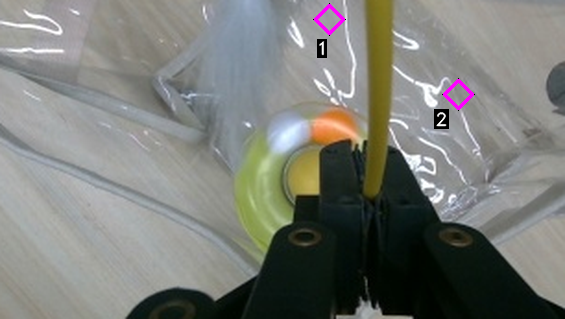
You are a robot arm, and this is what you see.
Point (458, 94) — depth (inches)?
12.6 inches
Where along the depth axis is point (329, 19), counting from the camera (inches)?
12.5 inches
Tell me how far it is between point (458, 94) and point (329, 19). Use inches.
4.9 inches
